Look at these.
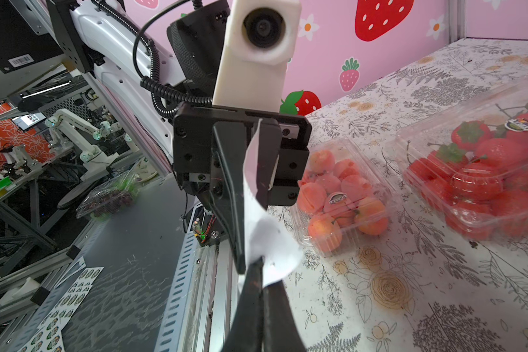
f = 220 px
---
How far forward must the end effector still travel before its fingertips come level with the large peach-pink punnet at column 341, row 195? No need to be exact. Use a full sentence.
To be level with the large peach-pink punnet at column 341, row 195, the gripper must still advance 19 centimetres.
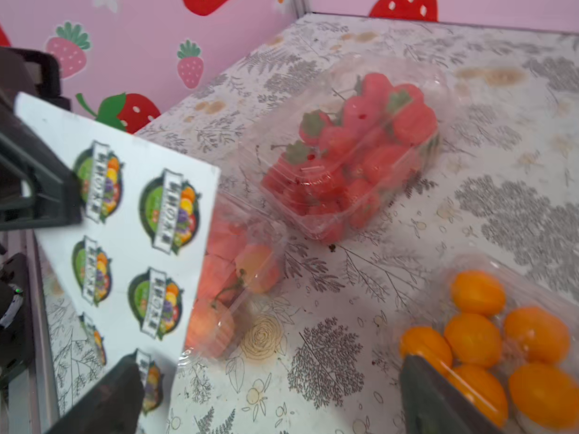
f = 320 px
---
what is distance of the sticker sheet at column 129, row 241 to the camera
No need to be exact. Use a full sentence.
Seen from the camera, the sticker sheet at column 129, row 241 lies at a depth of 9 centimetres.
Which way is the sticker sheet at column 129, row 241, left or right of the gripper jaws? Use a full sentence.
Aligning the TCP with the sticker sheet at column 129, row 241 requires a shift to the left.
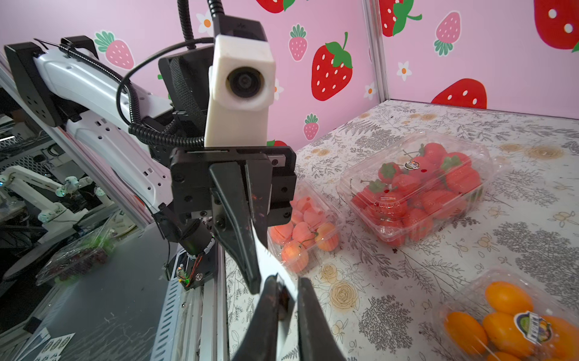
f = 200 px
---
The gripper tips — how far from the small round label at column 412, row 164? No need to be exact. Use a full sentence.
The small round label at column 412, row 164 sits 32 centimetres from the gripper's fingertips.
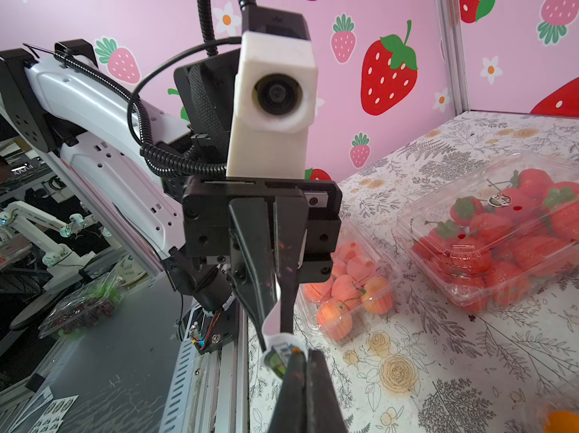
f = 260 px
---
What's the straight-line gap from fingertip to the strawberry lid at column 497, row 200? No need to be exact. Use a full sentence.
Right now, the strawberry lid at column 497, row 200 is 30 centimetres from the gripper tips.
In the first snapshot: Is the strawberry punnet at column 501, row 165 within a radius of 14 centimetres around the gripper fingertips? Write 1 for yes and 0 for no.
0
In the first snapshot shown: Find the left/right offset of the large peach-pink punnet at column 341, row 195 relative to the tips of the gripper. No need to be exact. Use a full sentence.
Seen from the wrist camera, the large peach-pink punnet at column 341, row 195 is offset from the fingertips by 11 centimetres right.
